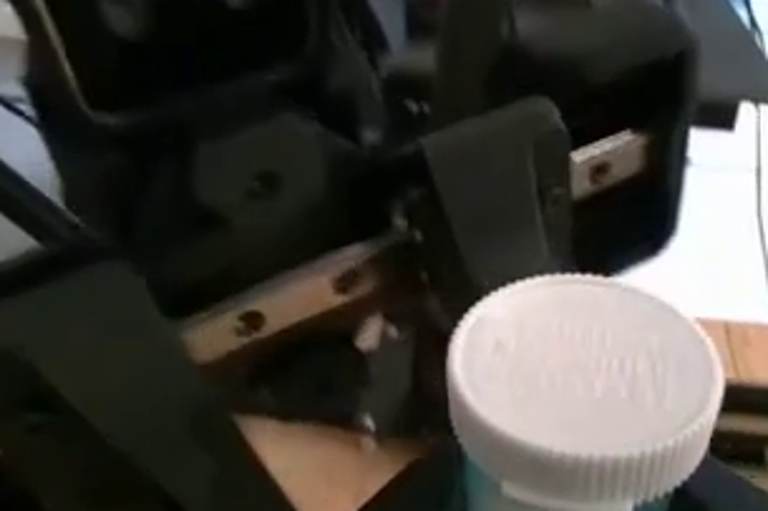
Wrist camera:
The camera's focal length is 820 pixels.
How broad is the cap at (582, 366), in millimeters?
27 millimeters.
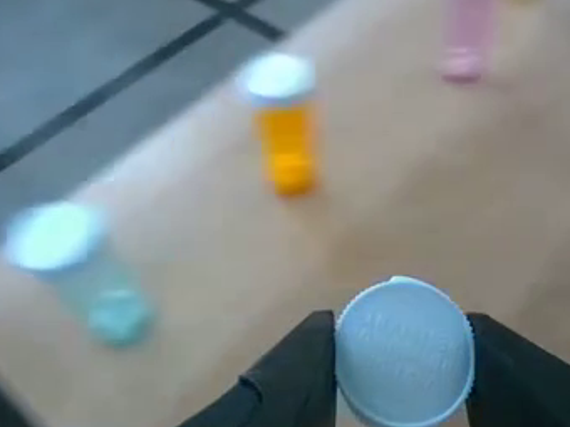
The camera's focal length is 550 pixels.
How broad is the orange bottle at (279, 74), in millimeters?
22 millimeters.
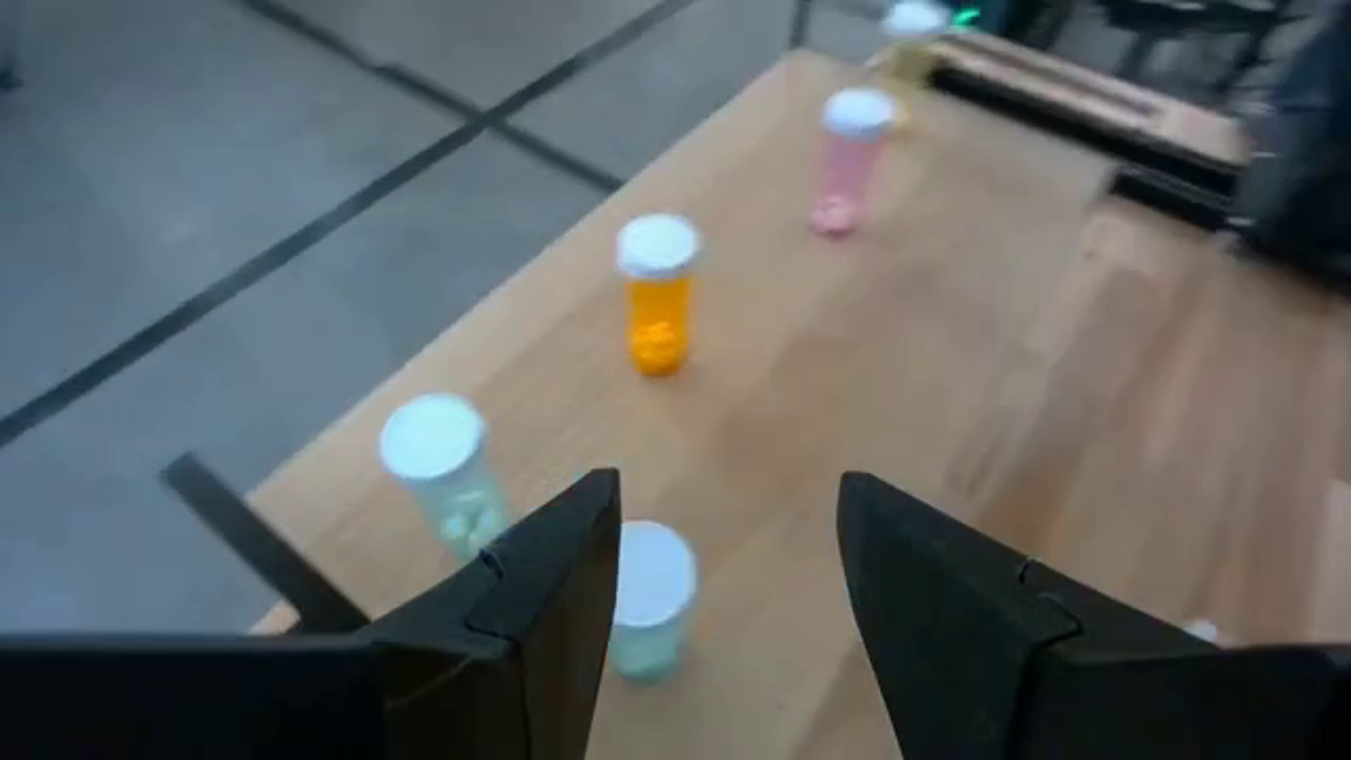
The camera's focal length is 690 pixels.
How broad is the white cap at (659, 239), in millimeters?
27 millimeters.
